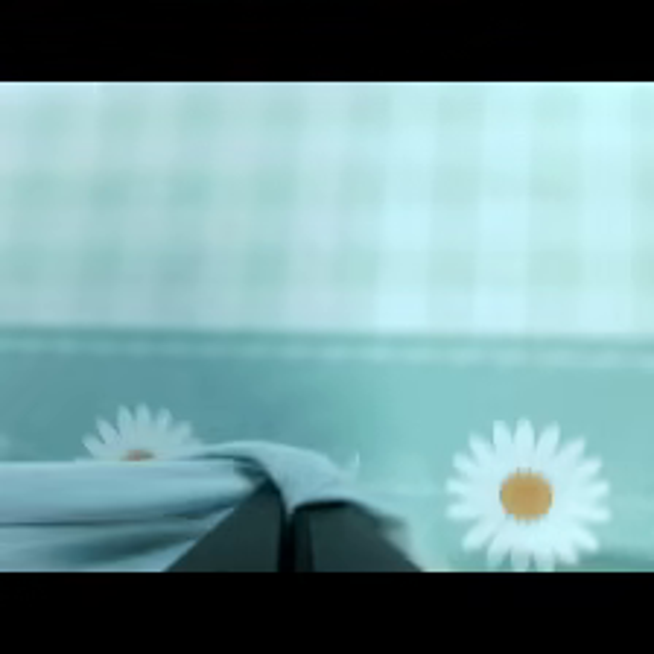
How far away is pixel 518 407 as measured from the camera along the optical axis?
53.3 cm

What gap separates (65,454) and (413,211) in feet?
1.233

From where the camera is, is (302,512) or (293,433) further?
(293,433)

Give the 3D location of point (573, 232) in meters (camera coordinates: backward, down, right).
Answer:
(-0.562, -0.111, 0.243)

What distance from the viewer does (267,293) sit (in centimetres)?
59.7

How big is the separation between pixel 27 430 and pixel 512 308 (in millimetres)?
437

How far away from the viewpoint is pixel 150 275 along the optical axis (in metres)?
0.621

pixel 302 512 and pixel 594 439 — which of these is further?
pixel 594 439

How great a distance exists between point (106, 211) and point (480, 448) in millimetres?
405

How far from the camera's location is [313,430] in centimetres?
55.8

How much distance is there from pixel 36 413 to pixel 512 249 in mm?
443

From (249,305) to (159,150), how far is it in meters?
0.186

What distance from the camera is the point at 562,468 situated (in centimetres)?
51.5

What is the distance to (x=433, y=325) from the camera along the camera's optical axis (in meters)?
0.562

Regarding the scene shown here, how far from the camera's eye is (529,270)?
0.561m

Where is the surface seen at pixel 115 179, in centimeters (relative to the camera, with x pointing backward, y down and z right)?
(-64.9, -17.9, -16.3)

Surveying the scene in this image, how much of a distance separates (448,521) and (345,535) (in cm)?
40.1

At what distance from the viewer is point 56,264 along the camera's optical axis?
0.640 meters

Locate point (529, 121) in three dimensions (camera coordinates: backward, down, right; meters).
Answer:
(-0.589, -0.213, 0.216)

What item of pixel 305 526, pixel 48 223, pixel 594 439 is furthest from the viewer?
pixel 48 223

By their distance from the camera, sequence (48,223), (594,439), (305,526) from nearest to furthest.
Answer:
(305,526) < (594,439) < (48,223)

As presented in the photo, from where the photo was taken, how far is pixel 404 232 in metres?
0.590

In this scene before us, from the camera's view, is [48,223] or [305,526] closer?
[305,526]
